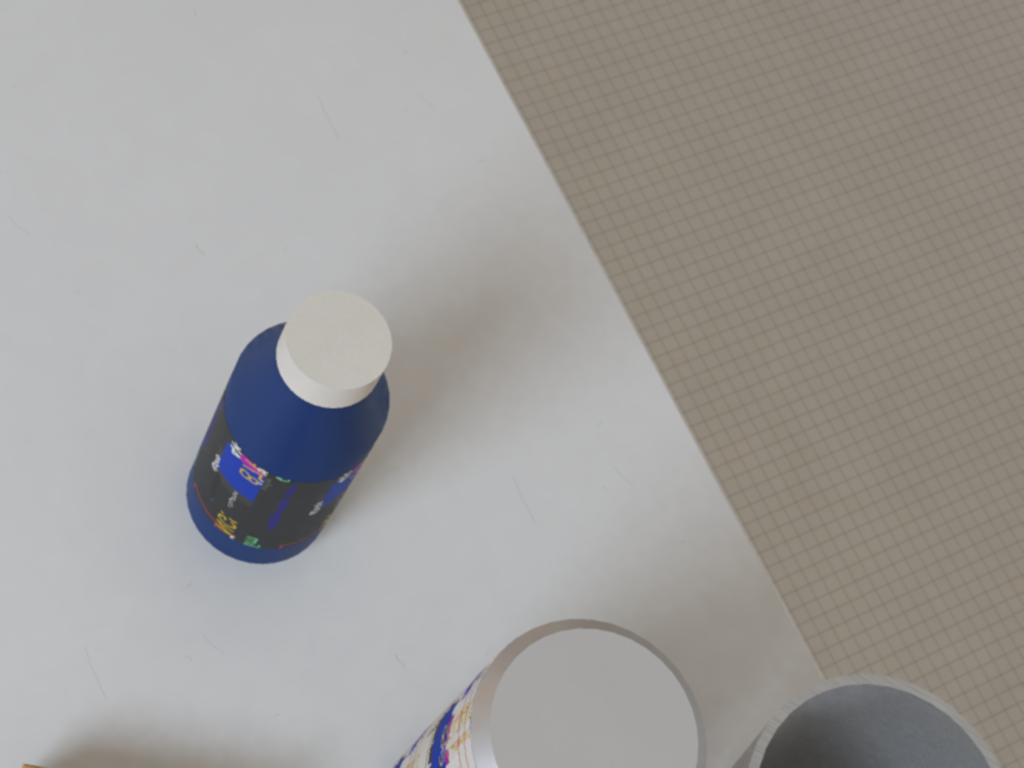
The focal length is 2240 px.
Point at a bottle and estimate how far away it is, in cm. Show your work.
Pixel: (292, 429)
Edges: (226, 386), (360, 465)
Size in pixels = √((360 − 226)² + (465 − 386)²) = 156 px
Physical size ≈ 4.5 cm
Distance from the camera = focal length × physical size / size in pixels = 2240 × 4.5 / 156 = 64.6 cm
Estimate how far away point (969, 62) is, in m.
1.925
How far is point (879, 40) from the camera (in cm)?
190.6
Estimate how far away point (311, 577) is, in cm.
71.8
